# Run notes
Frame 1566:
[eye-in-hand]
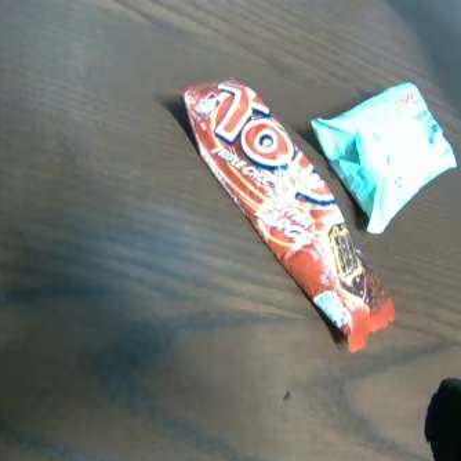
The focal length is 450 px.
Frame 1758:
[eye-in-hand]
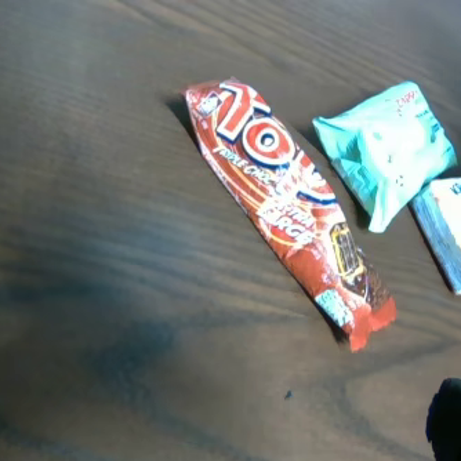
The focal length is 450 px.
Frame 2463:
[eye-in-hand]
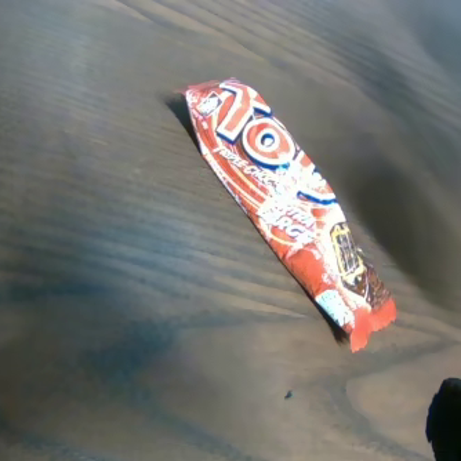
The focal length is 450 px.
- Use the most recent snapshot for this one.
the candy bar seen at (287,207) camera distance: 234 millimetres
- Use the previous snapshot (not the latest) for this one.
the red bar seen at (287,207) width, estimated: 44 millimetres
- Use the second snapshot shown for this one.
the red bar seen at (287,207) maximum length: 163 millimetres
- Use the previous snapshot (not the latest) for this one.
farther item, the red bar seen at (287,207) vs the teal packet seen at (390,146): The teal packet
